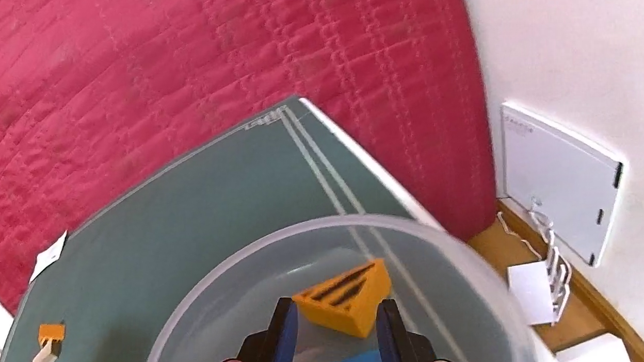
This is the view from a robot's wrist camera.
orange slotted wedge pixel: (x=341, y=303)
